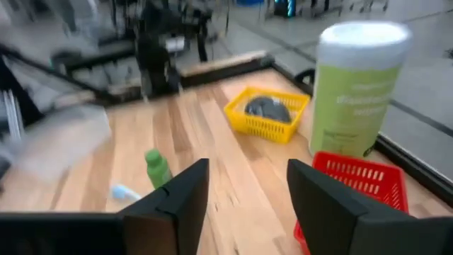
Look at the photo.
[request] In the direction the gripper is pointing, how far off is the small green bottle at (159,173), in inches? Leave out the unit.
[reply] 7.9
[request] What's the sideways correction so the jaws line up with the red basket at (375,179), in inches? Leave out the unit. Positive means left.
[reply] -8.1
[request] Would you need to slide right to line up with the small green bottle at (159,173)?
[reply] no
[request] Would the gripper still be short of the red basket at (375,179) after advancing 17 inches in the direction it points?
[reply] no
